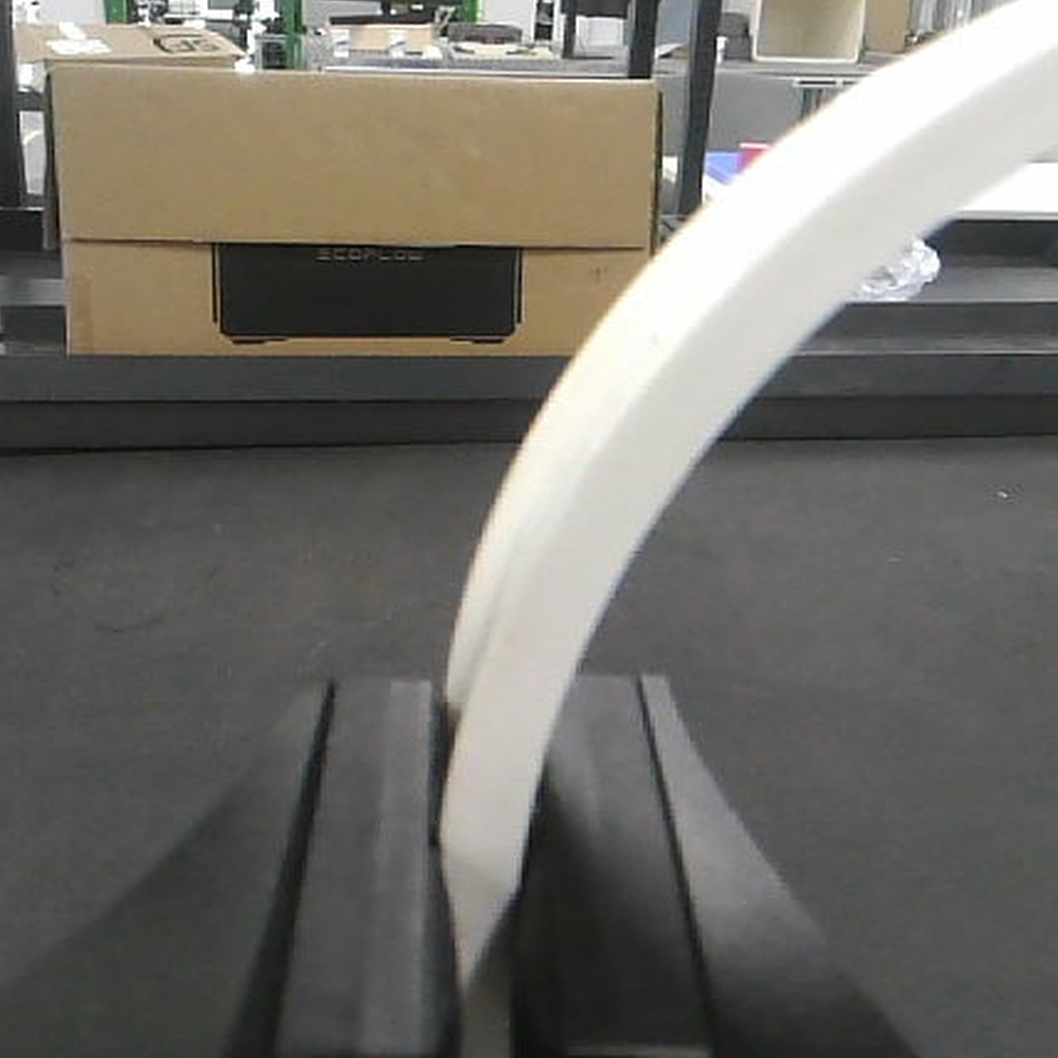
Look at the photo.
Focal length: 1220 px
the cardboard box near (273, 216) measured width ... 214 millimetres.
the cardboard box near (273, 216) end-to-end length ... 453 millimetres.
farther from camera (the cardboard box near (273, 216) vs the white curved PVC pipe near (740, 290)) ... The cardboard box.
